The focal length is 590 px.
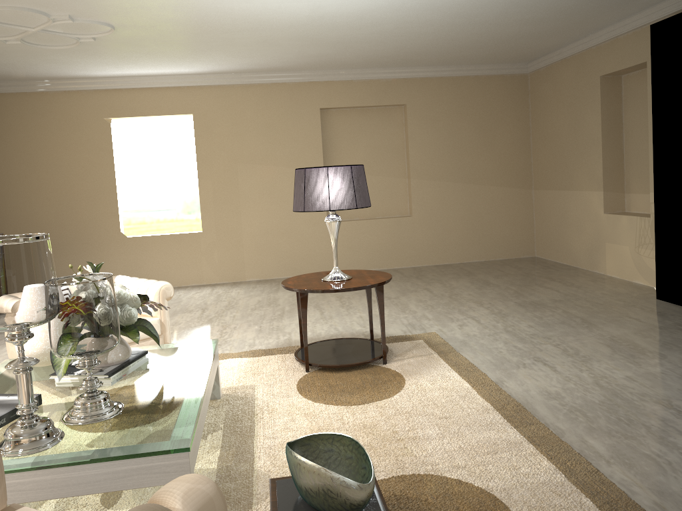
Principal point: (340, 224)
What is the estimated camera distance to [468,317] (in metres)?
4.51

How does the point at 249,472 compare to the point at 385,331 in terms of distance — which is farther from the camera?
the point at 385,331

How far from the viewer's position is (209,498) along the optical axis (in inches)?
44.1

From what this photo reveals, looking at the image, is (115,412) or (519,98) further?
(519,98)

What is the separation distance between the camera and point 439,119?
7.04 m

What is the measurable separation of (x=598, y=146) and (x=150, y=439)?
18.1 ft

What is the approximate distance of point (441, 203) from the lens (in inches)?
280

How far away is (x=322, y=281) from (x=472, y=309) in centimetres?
170

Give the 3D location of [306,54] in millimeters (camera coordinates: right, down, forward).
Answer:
(-343, -1692, 5898)

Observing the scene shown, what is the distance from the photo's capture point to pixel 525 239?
7.29 meters

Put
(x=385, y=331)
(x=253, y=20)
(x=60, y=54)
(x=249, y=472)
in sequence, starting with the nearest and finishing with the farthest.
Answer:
(x=249, y=472) < (x=385, y=331) < (x=253, y=20) < (x=60, y=54)

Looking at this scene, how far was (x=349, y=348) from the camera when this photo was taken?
368 centimetres

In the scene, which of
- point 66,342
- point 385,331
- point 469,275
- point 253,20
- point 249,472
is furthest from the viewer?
point 469,275

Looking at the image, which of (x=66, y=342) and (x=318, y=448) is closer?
(x=318, y=448)

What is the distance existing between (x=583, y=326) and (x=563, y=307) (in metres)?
0.59

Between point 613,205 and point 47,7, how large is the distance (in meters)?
5.16

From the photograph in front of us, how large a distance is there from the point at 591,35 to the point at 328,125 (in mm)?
2948

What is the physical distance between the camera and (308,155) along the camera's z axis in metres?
6.85

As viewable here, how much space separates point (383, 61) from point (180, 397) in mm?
4283

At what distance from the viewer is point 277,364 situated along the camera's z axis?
358cm

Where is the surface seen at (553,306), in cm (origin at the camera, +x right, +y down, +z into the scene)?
(168, 65, 468)

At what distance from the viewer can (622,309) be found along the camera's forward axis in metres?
4.45

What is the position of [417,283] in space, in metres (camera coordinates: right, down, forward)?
(0.78, 0.61, 6.00)
